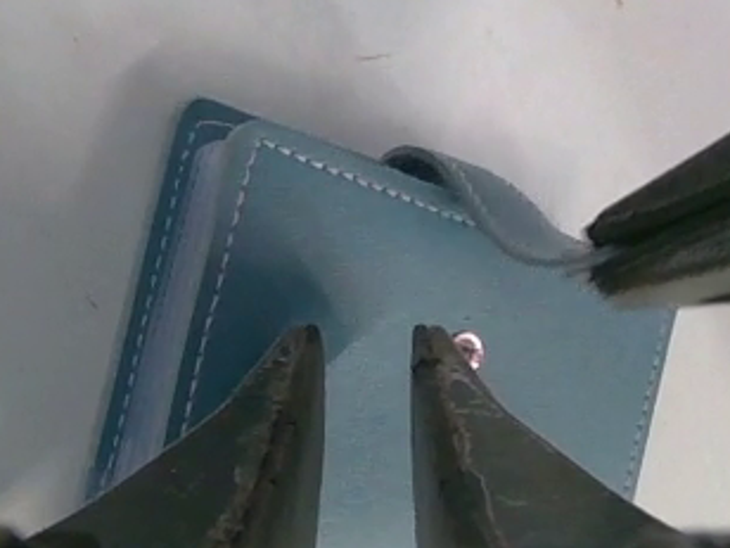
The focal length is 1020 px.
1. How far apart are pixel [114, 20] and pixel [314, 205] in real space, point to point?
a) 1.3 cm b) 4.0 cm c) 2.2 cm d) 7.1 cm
b
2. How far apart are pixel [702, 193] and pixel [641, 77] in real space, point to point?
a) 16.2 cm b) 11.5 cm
b
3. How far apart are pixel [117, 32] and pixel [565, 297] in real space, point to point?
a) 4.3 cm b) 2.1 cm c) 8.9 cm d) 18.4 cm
c
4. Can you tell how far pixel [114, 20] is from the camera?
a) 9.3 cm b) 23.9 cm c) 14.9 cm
c
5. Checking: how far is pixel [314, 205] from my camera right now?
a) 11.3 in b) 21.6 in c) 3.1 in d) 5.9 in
d
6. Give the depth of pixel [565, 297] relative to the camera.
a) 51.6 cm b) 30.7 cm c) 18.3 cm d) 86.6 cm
c
